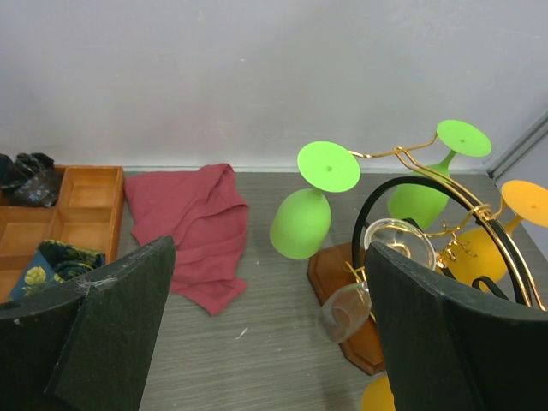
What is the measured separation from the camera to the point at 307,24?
504mm

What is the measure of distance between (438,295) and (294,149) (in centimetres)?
64.4

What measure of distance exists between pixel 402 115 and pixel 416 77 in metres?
0.087

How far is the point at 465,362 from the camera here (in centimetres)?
7.3

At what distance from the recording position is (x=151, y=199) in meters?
0.586

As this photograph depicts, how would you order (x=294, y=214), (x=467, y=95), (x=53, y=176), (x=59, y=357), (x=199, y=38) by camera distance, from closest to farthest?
1. (x=59, y=357)
2. (x=294, y=214)
3. (x=199, y=38)
4. (x=53, y=176)
5. (x=467, y=95)

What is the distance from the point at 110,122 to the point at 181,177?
15.2 cm

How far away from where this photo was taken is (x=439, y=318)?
8.4 cm

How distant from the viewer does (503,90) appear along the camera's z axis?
67.5 cm

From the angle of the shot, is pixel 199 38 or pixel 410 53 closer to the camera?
pixel 199 38

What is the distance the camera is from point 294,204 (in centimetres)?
44.8

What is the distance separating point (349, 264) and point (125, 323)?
0.528m

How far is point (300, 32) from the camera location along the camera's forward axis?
513 mm

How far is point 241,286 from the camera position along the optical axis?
537 mm

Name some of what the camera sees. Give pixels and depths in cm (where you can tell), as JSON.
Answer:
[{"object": "rack", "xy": [328, 274], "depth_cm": 57.5}, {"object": "clear wine glass", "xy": [347, 312]}]

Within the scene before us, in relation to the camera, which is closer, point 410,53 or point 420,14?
point 420,14

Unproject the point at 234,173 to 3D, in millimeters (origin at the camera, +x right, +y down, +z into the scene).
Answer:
(-81, -67, 676)

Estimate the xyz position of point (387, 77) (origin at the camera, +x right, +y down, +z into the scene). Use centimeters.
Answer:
(20.4, -23.4, 60.4)
